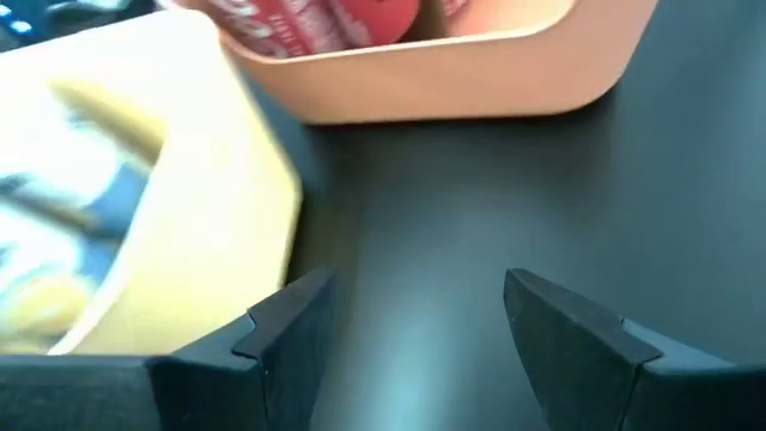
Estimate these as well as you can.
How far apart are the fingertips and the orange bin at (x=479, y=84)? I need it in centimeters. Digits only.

14.1

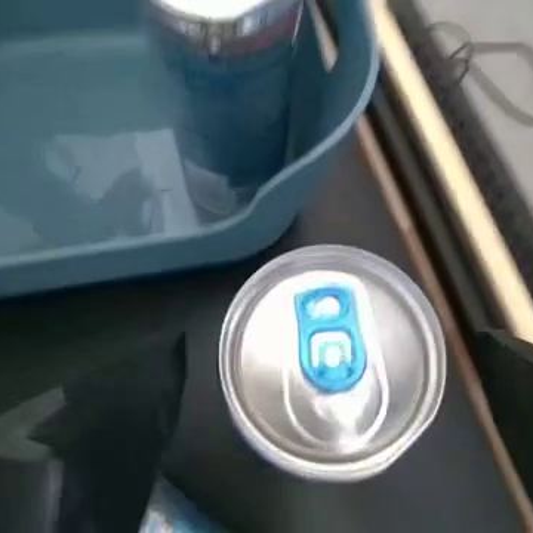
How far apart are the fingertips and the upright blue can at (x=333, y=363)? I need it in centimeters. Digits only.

0.4

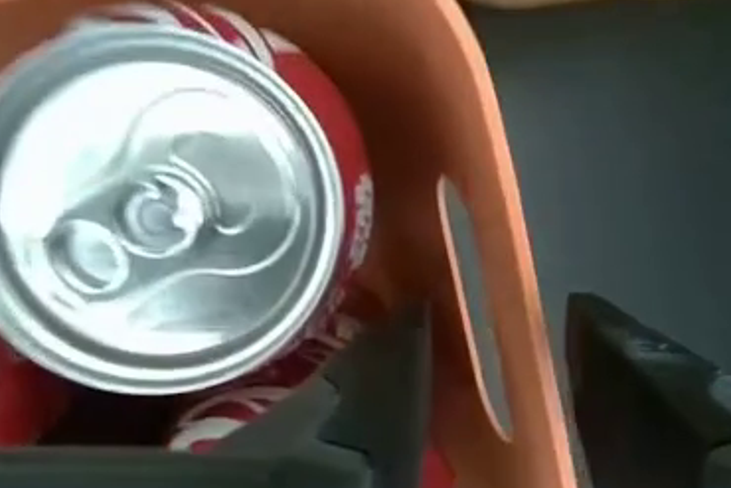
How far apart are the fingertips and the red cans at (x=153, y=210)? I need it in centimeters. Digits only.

5.8

